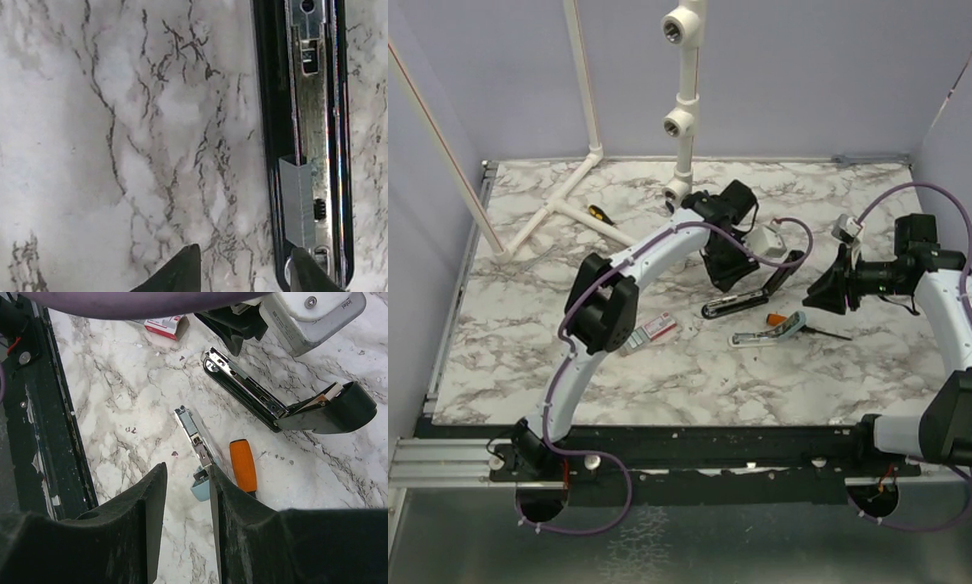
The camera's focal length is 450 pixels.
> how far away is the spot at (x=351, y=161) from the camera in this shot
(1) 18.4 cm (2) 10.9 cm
1
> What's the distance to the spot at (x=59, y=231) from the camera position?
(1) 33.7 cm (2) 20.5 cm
2
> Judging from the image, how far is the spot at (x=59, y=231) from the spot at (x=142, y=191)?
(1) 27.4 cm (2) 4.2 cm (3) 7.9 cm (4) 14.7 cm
2
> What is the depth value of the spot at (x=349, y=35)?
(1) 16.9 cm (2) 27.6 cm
1
